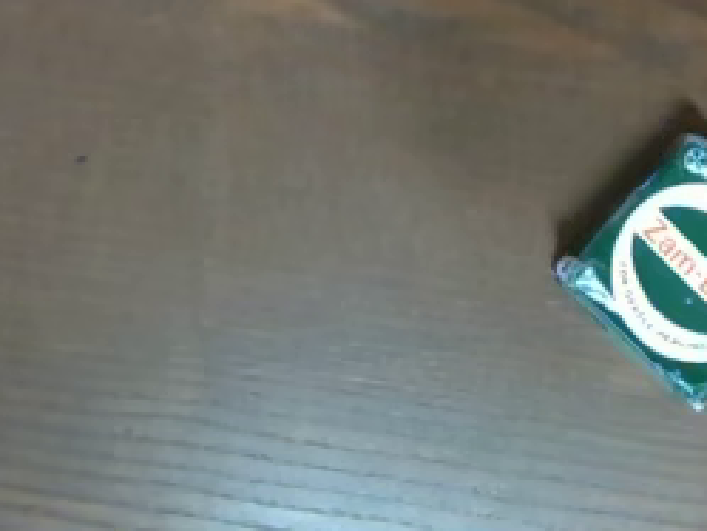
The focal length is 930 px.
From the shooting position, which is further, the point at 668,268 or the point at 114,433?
the point at 114,433

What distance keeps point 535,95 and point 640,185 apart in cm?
5.0

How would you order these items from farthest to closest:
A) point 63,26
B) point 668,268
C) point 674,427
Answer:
point 63,26 > point 674,427 > point 668,268

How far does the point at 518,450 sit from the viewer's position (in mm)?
303

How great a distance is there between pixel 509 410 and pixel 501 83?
10.8cm

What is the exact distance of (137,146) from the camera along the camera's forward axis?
0.317 metres

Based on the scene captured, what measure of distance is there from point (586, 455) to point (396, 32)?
154 mm

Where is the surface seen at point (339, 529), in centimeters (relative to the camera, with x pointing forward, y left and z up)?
(31.0, 0.3, -8.6)

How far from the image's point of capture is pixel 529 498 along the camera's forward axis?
303 mm

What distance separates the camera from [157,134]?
12.47 inches

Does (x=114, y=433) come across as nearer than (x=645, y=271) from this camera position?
No

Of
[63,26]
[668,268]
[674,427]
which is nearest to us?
[668,268]

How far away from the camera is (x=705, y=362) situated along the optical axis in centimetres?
27.1

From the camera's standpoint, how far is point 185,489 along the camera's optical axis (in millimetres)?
316

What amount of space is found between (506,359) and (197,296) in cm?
10.1

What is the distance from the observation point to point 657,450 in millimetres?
297

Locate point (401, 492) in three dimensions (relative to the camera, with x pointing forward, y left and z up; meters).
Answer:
(0.308, -0.017, -0.075)

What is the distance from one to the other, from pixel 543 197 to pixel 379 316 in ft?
0.219

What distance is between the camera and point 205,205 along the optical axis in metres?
0.315

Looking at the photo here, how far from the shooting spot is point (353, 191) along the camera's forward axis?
0.309 metres

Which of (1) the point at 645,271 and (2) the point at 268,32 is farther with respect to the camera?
(2) the point at 268,32

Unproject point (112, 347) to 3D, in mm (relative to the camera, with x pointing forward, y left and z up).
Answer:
(318, 73, -26)

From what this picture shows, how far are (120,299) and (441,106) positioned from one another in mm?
119
